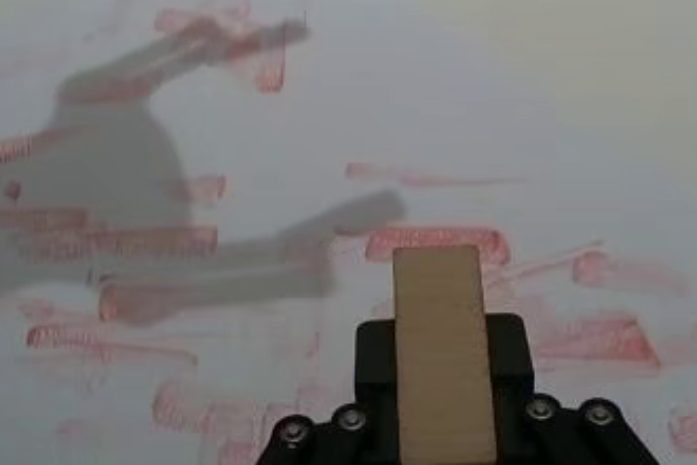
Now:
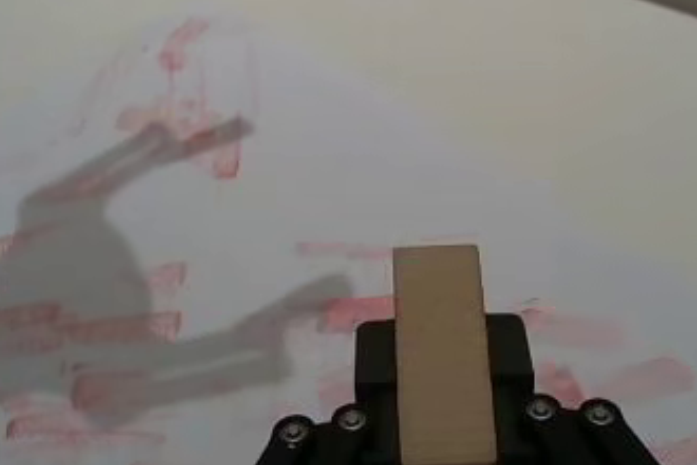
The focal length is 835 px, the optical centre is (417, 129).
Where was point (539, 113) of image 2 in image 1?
[606, 48]
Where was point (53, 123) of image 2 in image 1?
[85, 20]
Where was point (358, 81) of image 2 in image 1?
[413, 0]
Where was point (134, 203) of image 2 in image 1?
[170, 109]
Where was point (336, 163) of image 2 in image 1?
[388, 84]
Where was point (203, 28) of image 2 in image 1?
out of view
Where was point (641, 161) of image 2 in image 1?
out of view
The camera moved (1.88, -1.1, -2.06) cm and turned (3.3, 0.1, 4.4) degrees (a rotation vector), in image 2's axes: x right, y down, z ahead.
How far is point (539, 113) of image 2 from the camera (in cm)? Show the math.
In image 1: (606, 48)
Lens distortion: small
Corrected for the turn = (606, 48) rotated by (-3.3, -0.1, -4.4) degrees = (599, 82)
Shift in x = 599 - 539 = 60 px
Pixels from centre = 599 - 417 = 182 px
Depth = (focal length * move right - pixels from centre * move ahead) / shift = (835 * 1.88 - 182 * (-2.06)) / 60 = (1569.8 - (-374.92)) / 60 = 1944.72 / 60 = 32.4 cm
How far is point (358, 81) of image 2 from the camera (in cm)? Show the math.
In image 1: (413, 0)
Lens distortion: small
Corrected for the turn = (413, 0) rotated by (-3.3, -0.1, -4.4) degrees = (404, 50)
Shift in x = 404 - 358 = 46 px
Pixels from centre = 404 - 417 = -13 px
Depth = (focal length * move right - pixels from centre * move ahead) / shift = (835 * 1.88 - (-13) * (-2.06)) / 46 = (1569.8 - 26.78) / 46 = 1543.02 / 46 = 33.5 cm
